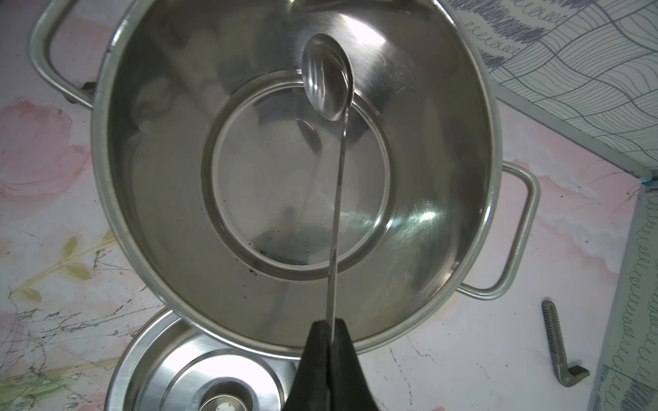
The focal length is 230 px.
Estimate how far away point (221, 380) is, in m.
0.272
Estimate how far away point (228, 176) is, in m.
0.296
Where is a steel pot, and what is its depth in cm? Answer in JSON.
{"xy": [216, 182], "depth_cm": 29.2}
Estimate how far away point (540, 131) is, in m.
0.382
